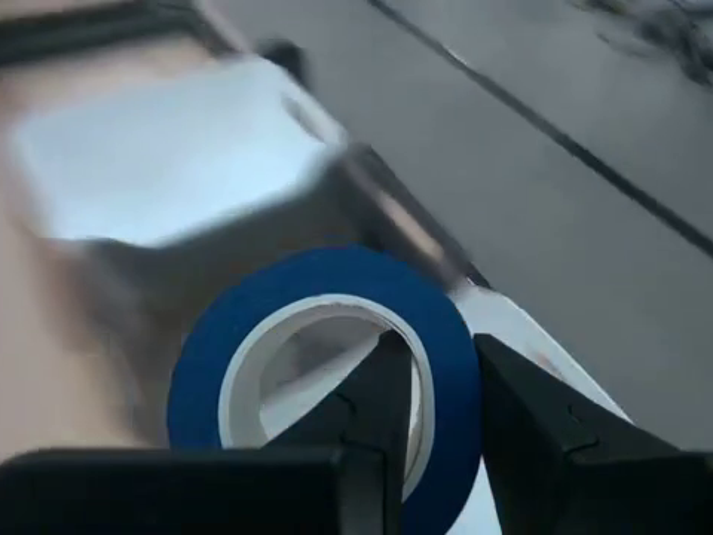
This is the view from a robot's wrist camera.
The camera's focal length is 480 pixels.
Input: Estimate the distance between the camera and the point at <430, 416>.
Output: Approximately 0.09 m.
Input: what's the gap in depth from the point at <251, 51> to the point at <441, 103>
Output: Approximately 1.46 m.
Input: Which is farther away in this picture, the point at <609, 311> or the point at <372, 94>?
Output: The point at <372, 94>.
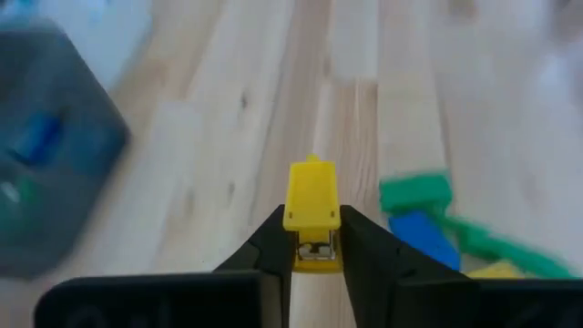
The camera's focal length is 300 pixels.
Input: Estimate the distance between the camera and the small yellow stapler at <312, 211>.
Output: Approximately 0.09 m.
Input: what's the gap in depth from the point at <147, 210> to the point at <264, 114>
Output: Approximately 0.03 m.
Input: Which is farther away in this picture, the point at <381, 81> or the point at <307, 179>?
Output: The point at <381, 81>.
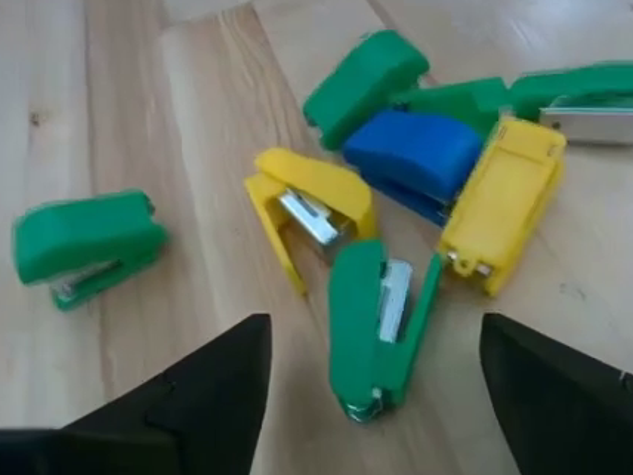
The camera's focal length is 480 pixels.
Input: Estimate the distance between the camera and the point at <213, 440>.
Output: Approximately 0.07 m.
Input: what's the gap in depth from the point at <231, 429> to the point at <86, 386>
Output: Approximately 0.05 m.
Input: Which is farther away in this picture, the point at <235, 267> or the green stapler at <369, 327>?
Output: The point at <235, 267>.
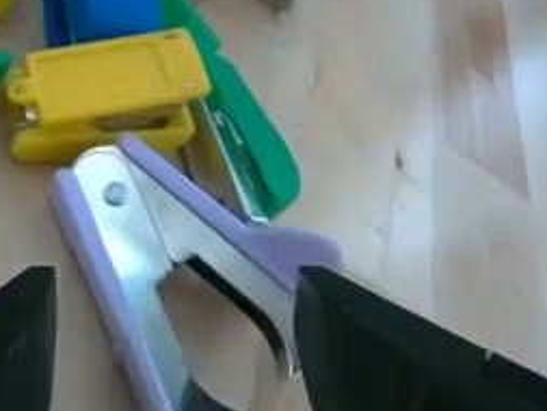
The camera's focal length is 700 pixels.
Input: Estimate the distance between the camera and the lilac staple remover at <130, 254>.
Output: Approximately 0.12 m.
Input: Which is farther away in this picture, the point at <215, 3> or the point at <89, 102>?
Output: The point at <215, 3>.
